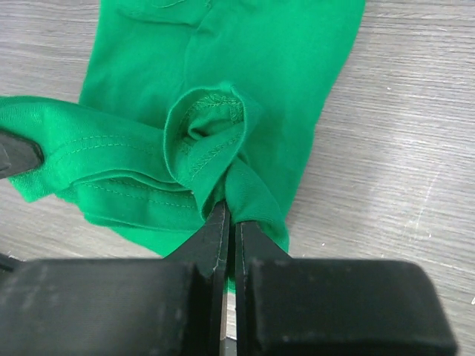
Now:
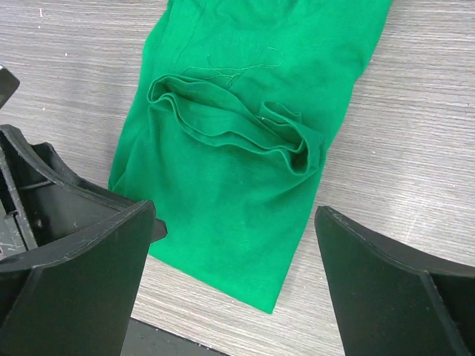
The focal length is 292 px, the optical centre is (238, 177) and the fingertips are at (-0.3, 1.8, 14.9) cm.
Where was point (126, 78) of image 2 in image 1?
[86, 12]
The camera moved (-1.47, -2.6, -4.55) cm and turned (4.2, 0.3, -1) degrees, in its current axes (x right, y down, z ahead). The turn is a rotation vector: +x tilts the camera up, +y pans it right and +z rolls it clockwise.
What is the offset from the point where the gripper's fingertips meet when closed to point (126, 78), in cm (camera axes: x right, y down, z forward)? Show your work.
In image 1: (86, 12)
Lens distortion: small
Without the rotation = (86, 12) rotated by (-4.2, -0.3, 1) degrees = (92, 36)
Parallax in y = 36 - 78 = -42 px
Pixels from centre = 36 - 177 = -141 px
Depth = (focal length * move down - pixels from centre * move ahead) / parallax = (292 * (-2.6) - (-141) * (-4.55)) / (-42) = (-759.2 - 641.55) / (-42) = -1400.75 / (-42) = 33.4 cm
Right of the camera: about -12.9 cm
Down from the camera: about -11.4 cm
Offset = (right, down, depth) - fingertips = (-12.9, -11.4, 33.4) - (-0.3, 1.8, 14.9) = (-12.6, -13.2, 18.5) cm
If I closed now, would that point be between the fingertips? no
